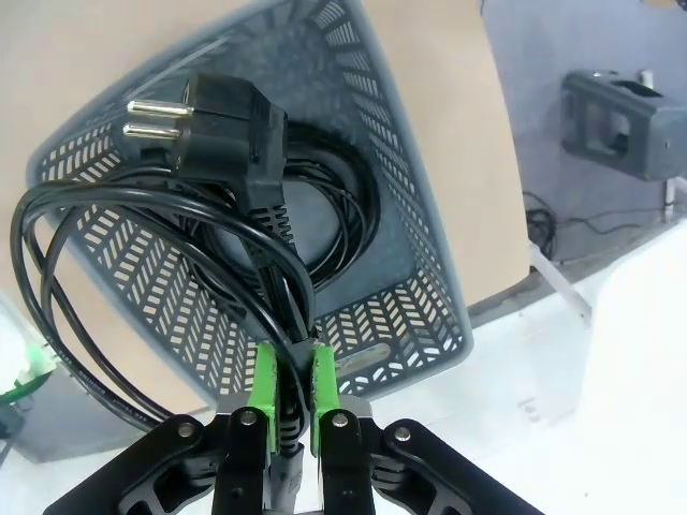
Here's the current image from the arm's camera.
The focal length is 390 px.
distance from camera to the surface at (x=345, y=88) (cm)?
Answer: around 30.1 cm
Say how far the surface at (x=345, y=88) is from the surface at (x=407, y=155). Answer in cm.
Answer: around 12.0 cm
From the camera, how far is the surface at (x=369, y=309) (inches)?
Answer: around 16.0 in
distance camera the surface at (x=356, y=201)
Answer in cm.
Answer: around 34.6 cm
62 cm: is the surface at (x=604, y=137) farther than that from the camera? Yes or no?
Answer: yes
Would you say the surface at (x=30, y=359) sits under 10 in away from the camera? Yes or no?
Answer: no
